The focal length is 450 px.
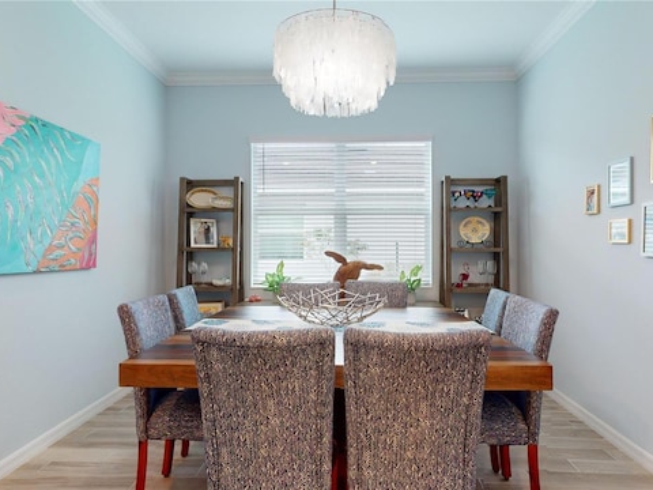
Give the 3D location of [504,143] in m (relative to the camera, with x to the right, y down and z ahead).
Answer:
(1.62, -0.93, 4.10)

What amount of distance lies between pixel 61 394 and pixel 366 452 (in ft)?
7.31

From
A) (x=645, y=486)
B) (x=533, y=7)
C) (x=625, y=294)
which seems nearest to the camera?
(x=645, y=486)

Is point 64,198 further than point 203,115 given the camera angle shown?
No

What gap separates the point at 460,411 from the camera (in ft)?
4.50

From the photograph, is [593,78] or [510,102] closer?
[593,78]

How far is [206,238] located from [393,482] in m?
3.08

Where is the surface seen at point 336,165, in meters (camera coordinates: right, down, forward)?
(0.10, -0.75, 4.21)

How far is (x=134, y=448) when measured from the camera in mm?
2579

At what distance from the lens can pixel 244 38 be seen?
3.45 m

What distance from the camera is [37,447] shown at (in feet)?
8.24

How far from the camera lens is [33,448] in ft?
8.14

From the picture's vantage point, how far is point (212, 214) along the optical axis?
4.21 m

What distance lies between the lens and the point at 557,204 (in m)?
3.37

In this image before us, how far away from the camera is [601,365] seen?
2.79m

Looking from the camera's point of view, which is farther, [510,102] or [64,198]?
[510,102]

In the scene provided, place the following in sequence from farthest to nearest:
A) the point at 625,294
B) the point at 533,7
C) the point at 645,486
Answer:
1. the point at 533,7
2. the point at 625,294
3. the point at 645,486

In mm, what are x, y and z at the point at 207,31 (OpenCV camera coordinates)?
(-883, -1581, 3345)

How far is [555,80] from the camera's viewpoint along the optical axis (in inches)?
133

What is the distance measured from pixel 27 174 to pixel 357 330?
6.79 feet

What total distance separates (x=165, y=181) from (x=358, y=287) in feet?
7.45

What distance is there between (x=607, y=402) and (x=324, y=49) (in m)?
2.60

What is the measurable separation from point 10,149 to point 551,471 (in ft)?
10.5
